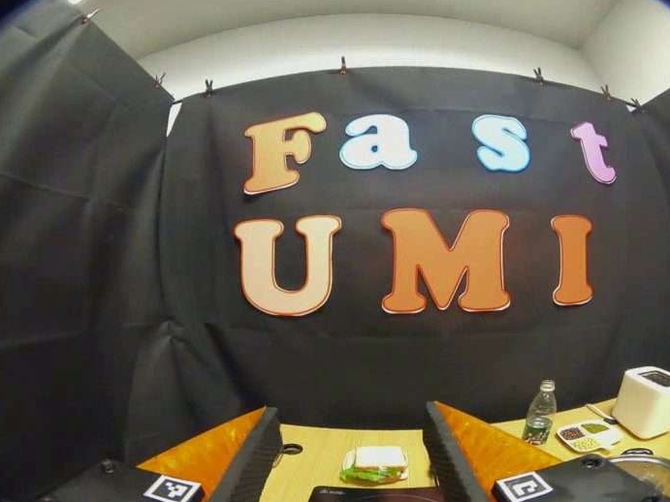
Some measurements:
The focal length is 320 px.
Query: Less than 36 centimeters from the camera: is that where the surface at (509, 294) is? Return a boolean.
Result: false
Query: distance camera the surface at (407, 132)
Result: 86.4 centimeters
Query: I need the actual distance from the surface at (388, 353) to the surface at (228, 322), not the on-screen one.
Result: 48.6 centimeters
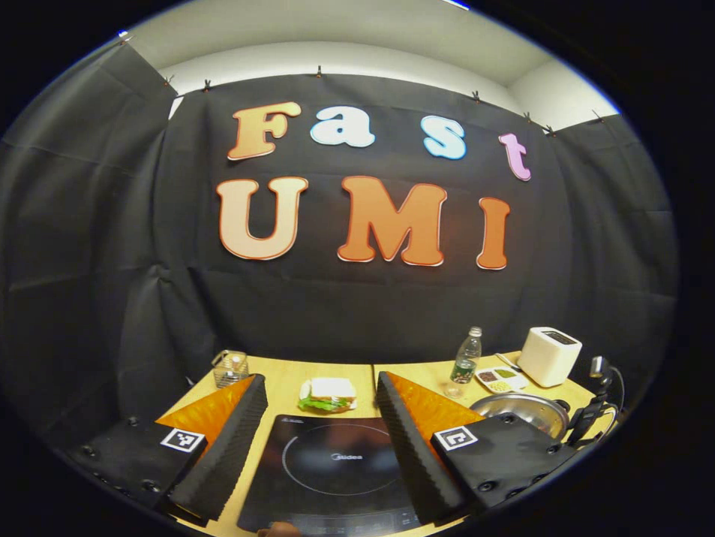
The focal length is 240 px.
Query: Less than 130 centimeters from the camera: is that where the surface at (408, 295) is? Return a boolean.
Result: true
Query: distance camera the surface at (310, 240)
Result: 73.9 centimeters
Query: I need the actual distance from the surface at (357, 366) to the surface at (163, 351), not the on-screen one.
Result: 67.4 centimeters
